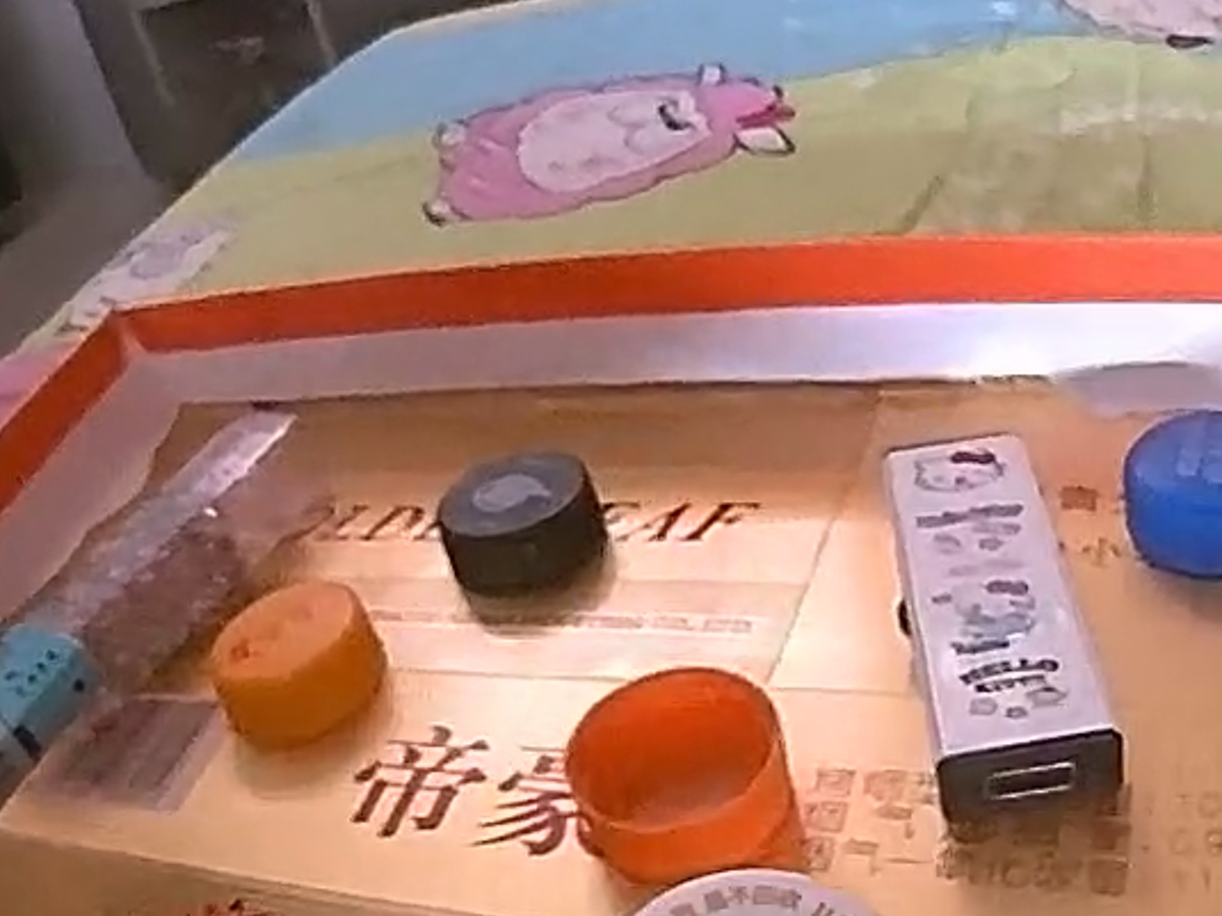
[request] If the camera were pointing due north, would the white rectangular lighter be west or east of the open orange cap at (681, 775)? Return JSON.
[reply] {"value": "east"}
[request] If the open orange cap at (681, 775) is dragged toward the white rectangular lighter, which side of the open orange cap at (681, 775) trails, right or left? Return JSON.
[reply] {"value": "left"}
